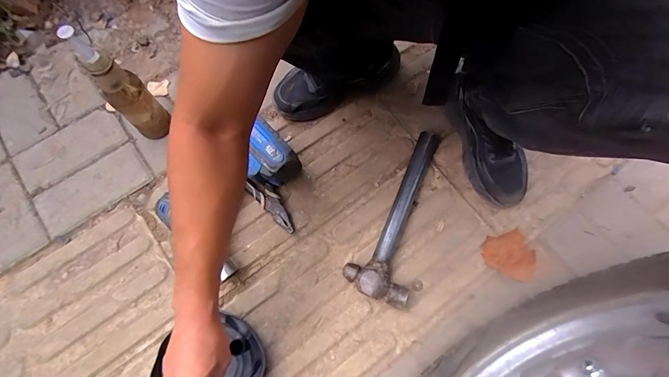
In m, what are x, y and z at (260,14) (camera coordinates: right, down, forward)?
(-0.058, -0.136, 0.266)

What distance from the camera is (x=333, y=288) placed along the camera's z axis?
0.58 metres

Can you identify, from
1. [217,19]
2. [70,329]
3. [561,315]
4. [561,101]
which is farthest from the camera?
[70,329]

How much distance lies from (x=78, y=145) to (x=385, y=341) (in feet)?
2.18

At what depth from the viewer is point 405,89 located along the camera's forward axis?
711mm

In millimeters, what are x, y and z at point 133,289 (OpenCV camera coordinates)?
(-340, 171, 575)

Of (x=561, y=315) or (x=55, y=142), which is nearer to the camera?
(x=561, y=315)

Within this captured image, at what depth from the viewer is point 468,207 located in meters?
0.63

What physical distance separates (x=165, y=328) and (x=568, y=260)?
69.5cm

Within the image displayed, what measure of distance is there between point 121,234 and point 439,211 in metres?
0.57

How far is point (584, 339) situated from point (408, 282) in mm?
251

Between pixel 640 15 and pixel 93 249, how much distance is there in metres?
0.77

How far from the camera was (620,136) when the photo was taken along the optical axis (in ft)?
0.94

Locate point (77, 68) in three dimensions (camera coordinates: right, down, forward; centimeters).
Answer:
(-51.9, -24.1, 68.5)

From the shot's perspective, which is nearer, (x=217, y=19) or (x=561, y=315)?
(x=217, y=19)

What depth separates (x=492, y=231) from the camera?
2.005 ft

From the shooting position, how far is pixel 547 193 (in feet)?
2.09

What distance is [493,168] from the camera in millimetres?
594

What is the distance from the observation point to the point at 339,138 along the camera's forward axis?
667 millimetres

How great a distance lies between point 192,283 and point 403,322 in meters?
0.35

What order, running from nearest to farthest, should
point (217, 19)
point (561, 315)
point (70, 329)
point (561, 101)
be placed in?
point (217, 19) → point (561, 101) → point (561, 315) → point (70, 329)

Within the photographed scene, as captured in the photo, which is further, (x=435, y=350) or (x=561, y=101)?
(x=435, y=350)

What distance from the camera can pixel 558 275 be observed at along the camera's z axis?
58.3 cm
